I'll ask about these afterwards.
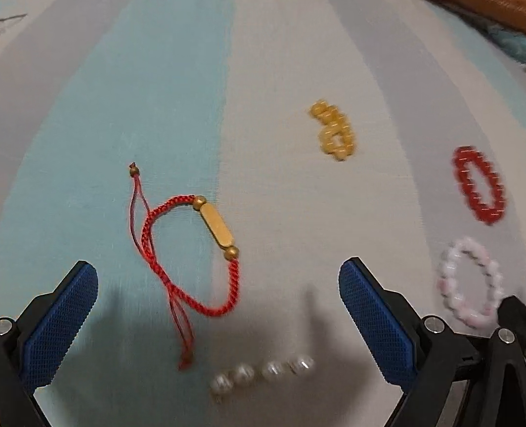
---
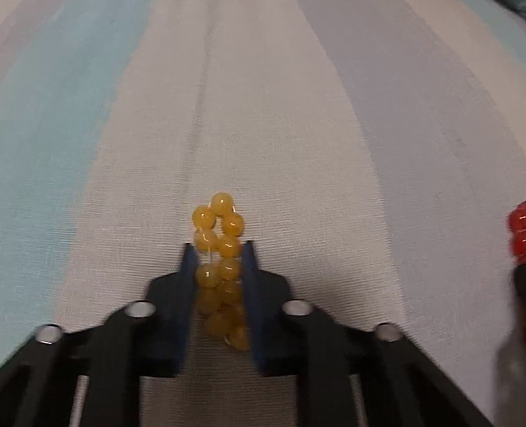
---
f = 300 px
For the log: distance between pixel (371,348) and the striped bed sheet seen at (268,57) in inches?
7.4
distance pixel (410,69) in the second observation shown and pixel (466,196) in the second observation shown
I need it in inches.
4.4
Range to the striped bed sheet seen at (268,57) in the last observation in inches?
7.5
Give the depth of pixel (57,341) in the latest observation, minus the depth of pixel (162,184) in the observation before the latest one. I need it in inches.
-4.8
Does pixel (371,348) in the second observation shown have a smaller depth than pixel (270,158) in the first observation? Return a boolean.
true
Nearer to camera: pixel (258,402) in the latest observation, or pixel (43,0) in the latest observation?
pixel (258,402) in the latest observation
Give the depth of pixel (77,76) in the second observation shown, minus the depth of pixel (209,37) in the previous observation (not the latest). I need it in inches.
-3.5
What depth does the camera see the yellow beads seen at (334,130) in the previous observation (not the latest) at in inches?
8.7
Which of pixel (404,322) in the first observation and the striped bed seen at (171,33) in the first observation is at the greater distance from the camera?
striped bed seen at (171,33) in the first observation
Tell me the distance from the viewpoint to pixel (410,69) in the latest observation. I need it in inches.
7.6
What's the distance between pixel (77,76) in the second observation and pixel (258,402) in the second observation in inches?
9.4
